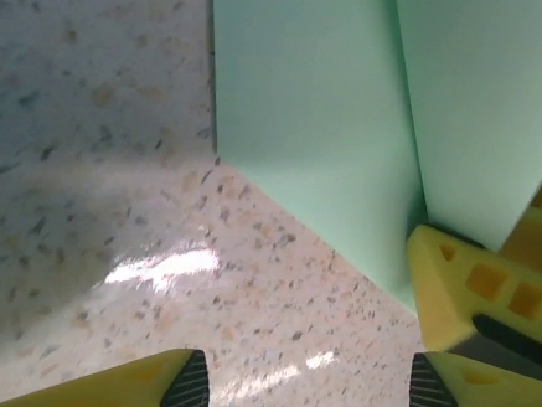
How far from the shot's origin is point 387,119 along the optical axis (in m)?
0.14

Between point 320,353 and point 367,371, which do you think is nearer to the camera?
point 320,353

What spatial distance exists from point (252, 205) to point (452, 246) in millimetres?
66

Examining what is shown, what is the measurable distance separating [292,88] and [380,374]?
0.423 feet

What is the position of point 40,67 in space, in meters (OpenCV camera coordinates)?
(-0.039, -0.023, 0.083)

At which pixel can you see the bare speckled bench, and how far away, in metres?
(55, 84), 0.085 metres

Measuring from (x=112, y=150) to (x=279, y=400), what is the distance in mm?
103

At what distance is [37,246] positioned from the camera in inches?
3.71

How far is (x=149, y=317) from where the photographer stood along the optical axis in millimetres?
116

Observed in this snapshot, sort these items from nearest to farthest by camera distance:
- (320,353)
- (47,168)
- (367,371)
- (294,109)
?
(47,168) < (294,109) < (320,353) < (367,371)

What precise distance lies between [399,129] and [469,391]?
0.284 feet

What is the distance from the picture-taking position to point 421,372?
0.08m

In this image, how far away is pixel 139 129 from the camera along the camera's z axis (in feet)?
0.32

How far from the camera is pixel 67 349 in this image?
0.350 ft

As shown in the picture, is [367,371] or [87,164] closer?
[87,164]

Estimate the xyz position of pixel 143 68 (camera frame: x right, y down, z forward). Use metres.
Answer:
(-0.024, -0.025, 0.092)

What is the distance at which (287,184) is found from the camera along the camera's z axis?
0.407 ft

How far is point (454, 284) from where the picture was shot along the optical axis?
135 mm
